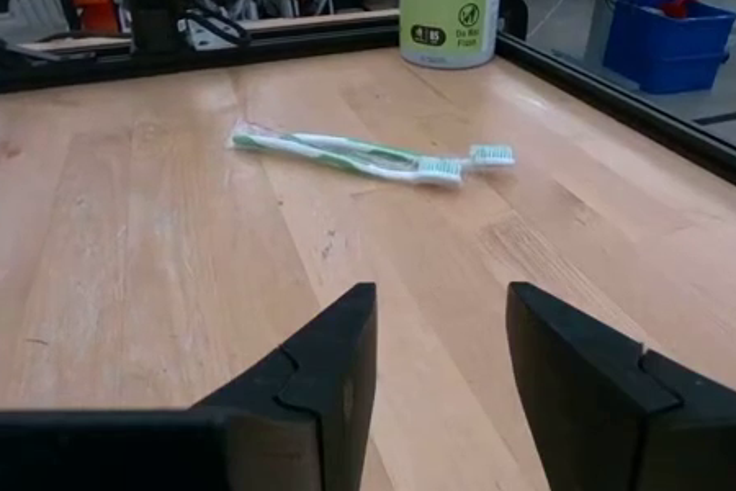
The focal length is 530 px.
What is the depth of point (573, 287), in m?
0.280
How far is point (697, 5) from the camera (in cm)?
261.3
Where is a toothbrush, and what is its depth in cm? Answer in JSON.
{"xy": [437, 171], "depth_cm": 37.0}
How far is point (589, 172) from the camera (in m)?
0.382
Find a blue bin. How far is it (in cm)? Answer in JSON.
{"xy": [666, 51], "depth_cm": 249.2}
